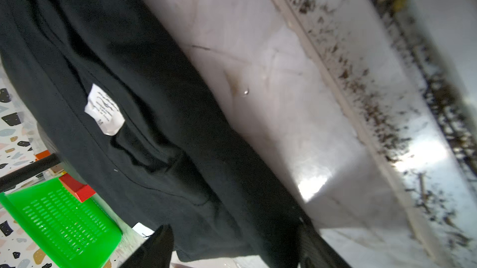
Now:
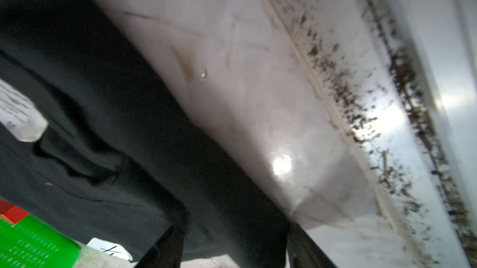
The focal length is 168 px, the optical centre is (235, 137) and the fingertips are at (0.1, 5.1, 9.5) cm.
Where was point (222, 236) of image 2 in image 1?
[248, 233]
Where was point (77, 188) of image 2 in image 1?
[136, 175]
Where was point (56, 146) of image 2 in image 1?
[127, 140]
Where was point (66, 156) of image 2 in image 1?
[133, 148]
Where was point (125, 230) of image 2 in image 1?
[165, 218]
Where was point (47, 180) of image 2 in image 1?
[115, 167]
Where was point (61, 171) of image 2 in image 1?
[127, 160]
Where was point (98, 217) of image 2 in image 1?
[146, 203]
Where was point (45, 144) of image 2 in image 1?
[119, 138]
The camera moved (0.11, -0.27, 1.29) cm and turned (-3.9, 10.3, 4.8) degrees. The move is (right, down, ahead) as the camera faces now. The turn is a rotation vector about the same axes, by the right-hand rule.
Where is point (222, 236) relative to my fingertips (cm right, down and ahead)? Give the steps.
In image 1: (248, 233)
Lens distortion: small
Without the rotation = (248, 233) rotated by (3.9, -10.3, -4.8) degrees = (225, 218)
Disparity in y = 218 - 236 = -18 px
Pixels from centre = 218 - 137 = 81 px
Depth = (focal length · move down - pixels from centre · move ahead) / disparity = (168 · (-0.27) - 81 · 1.29) / (-18) = (-45.36 - 104.49) / (-18) = -149.85 / (-18) = 8.3 cm
Right of the camera ≈ -0.6 cm
Down from the camera ≈ 4.6 cm
From the fingertips = (right, down, depth) - fingertips = (-0.6, 4.6, 8.3) - (0.1, 5.1, 9.5) = (-0.7, -0.5, -1.2) cm
Would closing now pinch that exact spot? yes
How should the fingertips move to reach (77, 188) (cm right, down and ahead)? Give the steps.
In image 1: (136, 175)
Lens distortion: small
Without the rotation = (136, 175) rotated by (3.9, -10.3, -4.8) degrees = (96, 178)
Disparity in x = 96 - 77 = 19 px
Pixels from centre = 96 - 235 = -139 px
Depth = (focal length · move right - pixels from centre · move ahead) / disparity = (168 · 0.11 - (-139) · 1.29) / 19 = (18.48 - (-179.31)) / 19 = 197.79 / 19 = 10.4 cm
Right of the camera ≈ -9.8 cm
Down from the camera ≈ 2.9 cm
From the fingertips = (right, down, depth) - fingertips = (-9.8, 2.9, 10.4) - (0.1, 5.1, 9.5) = (-9.9, -2.2, 0.9) cm
Would closing now pinch that exact spot? no
